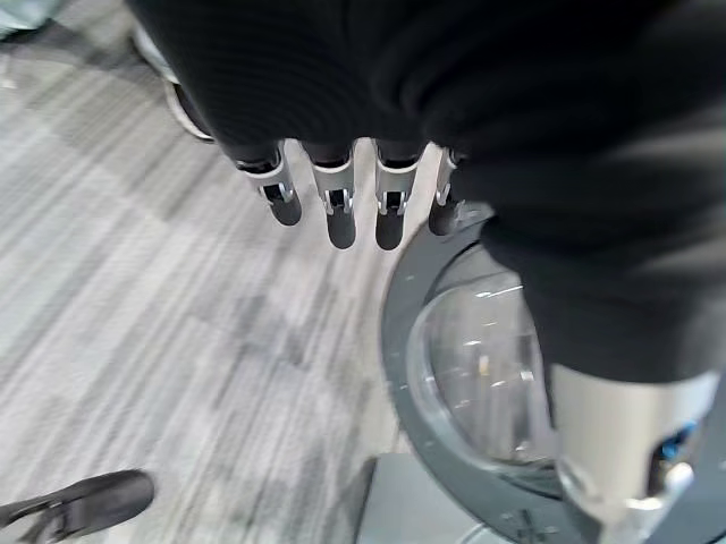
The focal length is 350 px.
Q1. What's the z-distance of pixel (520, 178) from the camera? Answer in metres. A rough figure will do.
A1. approx. 0.05m

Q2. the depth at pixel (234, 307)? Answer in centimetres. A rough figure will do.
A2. approx. 63cm

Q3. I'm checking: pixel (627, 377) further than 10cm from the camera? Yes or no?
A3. no

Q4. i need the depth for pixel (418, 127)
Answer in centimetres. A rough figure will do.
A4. approx. 6cm

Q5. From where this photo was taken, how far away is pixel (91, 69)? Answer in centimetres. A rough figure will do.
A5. approx. 59cm

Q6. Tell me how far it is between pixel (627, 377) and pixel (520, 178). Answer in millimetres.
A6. approx. 40mm

